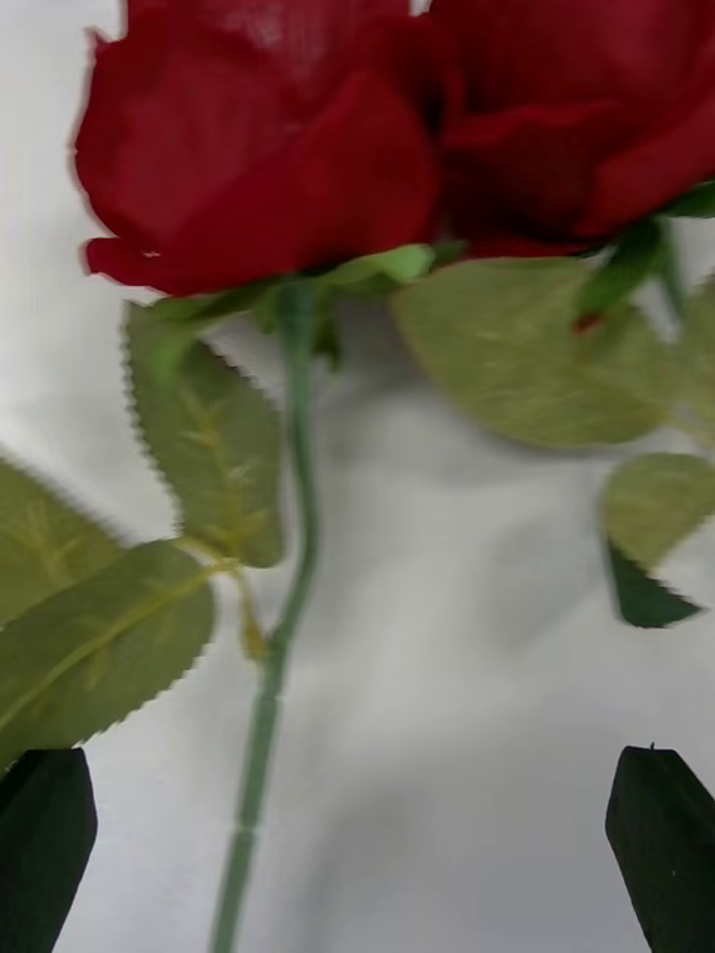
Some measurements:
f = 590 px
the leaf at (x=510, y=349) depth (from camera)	13.6 centimetres.
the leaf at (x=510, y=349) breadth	6.0 centimetres.
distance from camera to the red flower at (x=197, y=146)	9.9 centimetres.
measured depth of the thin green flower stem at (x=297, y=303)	11.6 centimetres.
